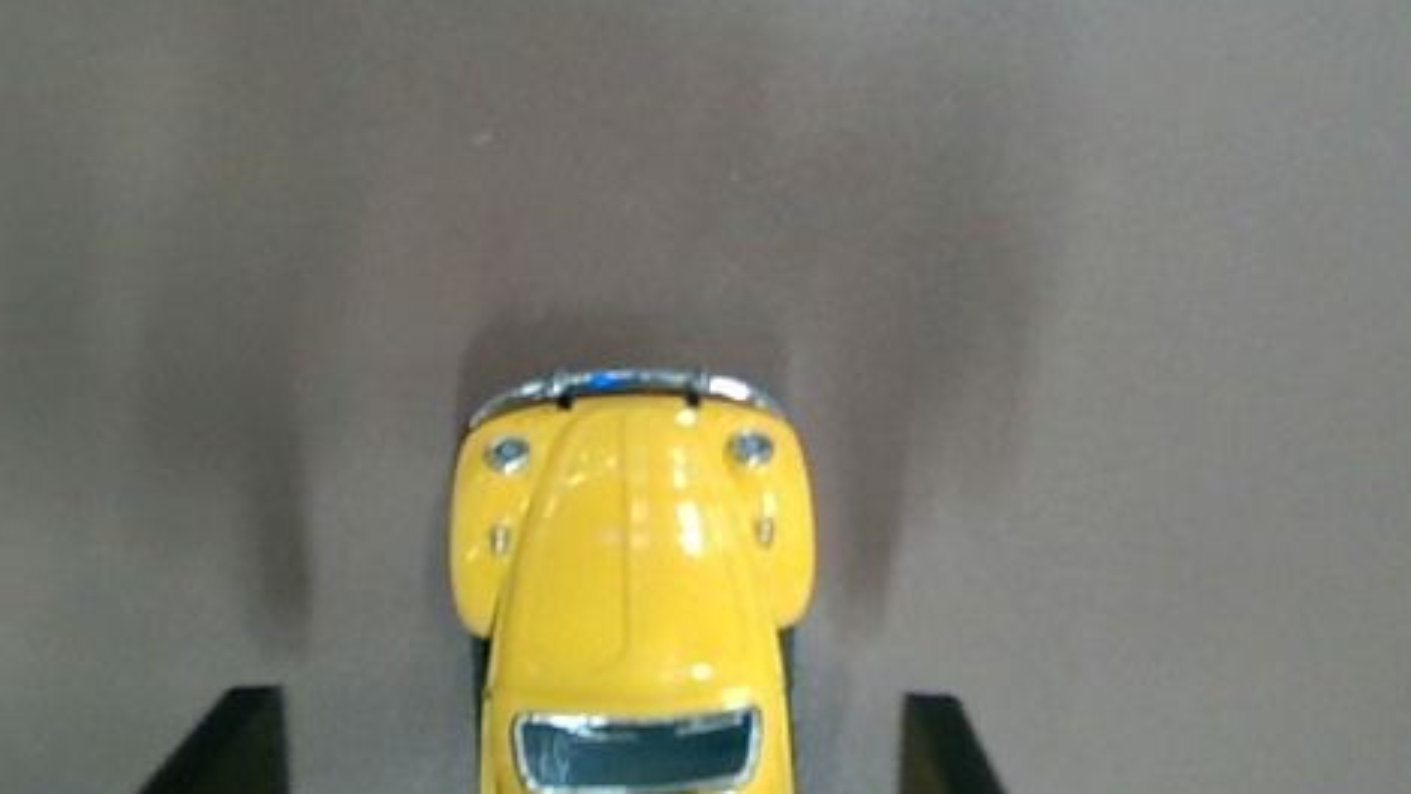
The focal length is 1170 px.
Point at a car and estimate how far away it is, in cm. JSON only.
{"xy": [630, 548], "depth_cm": 13.3}
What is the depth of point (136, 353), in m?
0.152
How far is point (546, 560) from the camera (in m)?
0.133
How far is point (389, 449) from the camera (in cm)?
15.6
